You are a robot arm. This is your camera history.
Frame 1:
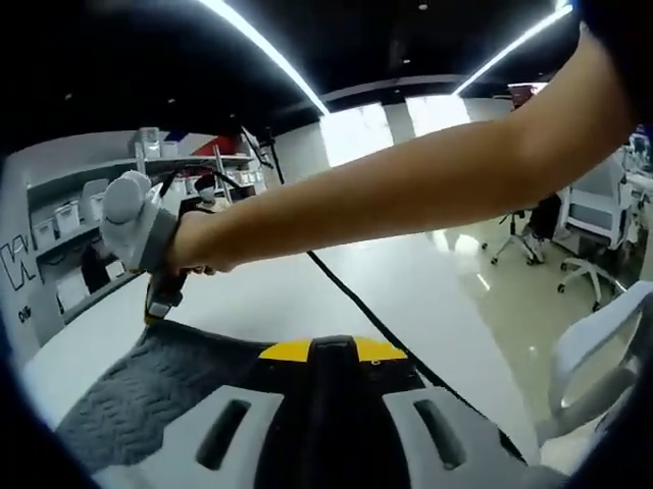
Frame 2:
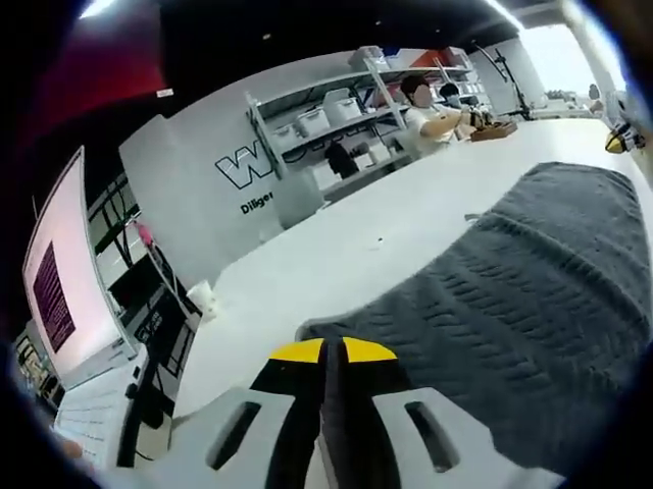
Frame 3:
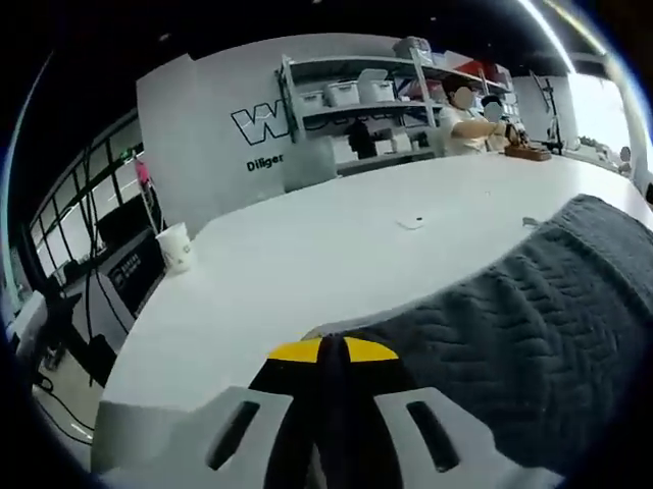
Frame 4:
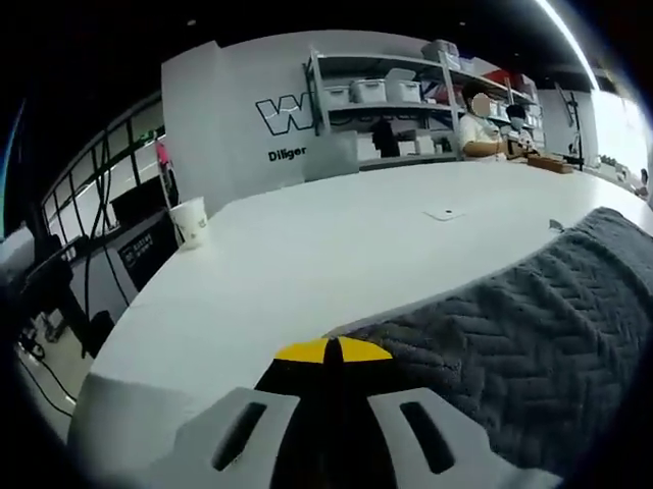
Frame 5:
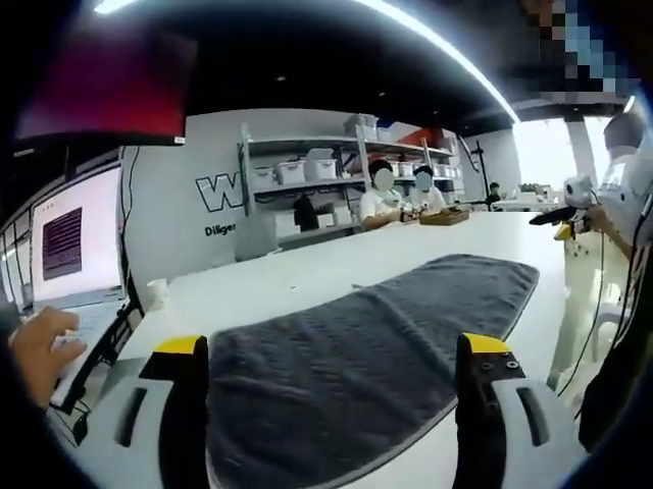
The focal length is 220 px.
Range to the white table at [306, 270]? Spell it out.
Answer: Seventy-three centimetres.
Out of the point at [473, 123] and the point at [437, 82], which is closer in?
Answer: The point at [437, 82].
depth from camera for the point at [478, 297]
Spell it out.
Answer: Thirty-three centimetres.
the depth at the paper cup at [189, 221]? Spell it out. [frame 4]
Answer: Thirty-two centimetres.
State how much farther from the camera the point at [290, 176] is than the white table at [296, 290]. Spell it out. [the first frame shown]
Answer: Four hundred seventy-nine centimetres.
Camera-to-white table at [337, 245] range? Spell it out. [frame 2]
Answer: Fifty-one centimetres.
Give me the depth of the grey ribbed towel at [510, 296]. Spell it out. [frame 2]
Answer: Fifteen centimetres.
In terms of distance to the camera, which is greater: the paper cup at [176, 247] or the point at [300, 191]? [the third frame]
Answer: The point at [300, 191].
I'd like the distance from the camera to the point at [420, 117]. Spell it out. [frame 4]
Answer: Two hundred thirty-four centimetres.
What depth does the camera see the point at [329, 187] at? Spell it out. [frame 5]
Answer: Three hundred sixteen centimetres.
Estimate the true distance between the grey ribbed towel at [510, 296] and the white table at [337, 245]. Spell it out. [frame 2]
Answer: Thirty-nine centimetres.
